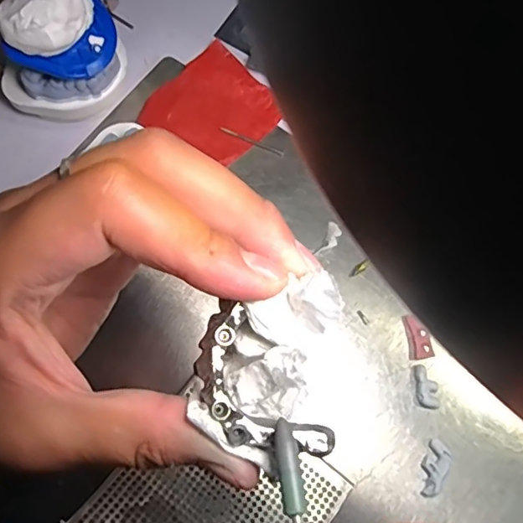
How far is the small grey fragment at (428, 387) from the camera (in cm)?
28.3
